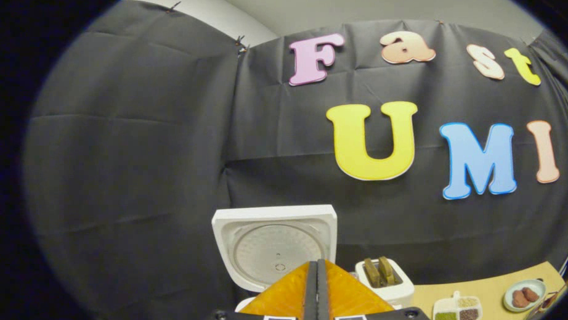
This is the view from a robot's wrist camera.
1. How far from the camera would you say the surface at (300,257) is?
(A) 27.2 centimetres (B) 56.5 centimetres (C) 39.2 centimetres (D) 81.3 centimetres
C
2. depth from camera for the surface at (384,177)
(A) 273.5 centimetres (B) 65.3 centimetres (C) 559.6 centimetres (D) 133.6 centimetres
B
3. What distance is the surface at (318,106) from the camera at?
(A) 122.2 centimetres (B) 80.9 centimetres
B
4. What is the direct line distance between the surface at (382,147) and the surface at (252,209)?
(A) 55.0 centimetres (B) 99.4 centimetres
A
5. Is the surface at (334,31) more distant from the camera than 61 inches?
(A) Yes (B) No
B
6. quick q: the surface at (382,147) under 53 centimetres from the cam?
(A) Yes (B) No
B
